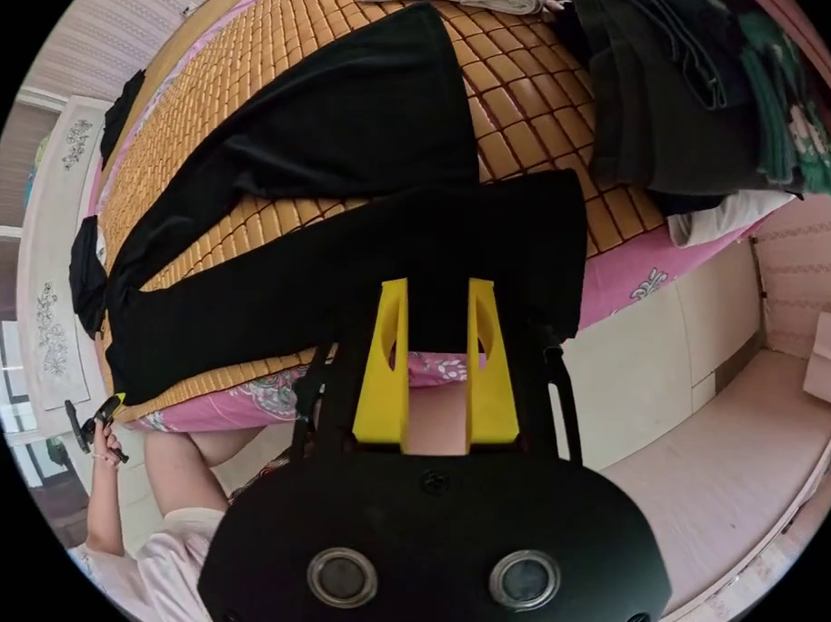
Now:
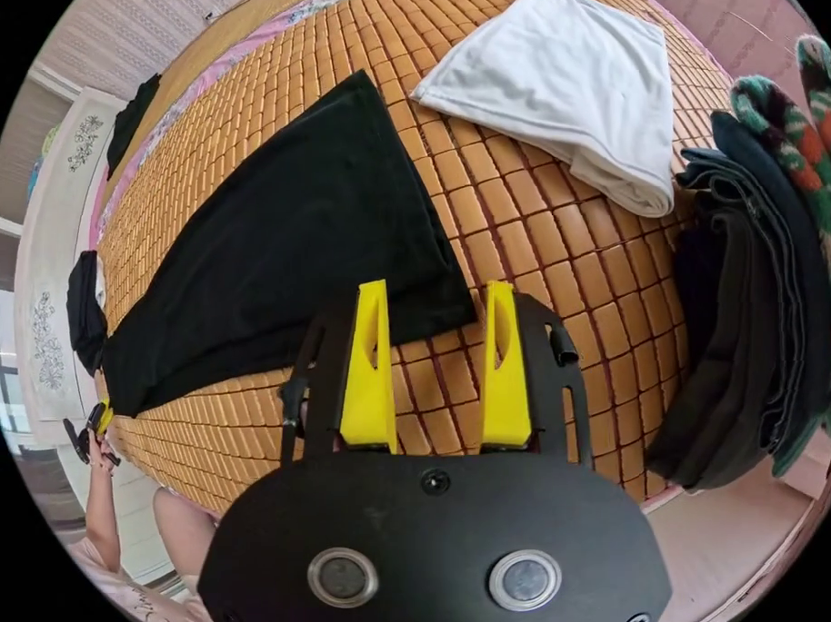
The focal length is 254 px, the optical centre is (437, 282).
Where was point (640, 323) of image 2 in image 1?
[529, 63]
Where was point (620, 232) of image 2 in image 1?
[501, 23]
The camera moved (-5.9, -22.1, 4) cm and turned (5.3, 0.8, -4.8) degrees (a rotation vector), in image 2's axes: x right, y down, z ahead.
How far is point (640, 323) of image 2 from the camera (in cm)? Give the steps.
Same point in image 1: (529, 63)
Lens distortion: too large to triangulate
Estimated depth ~ 16.5 cm
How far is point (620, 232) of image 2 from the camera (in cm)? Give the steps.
Same point in image 1: (501, 23)
Lens distortion: too large to triangulate
Estimated depth ~ 17.6 cm
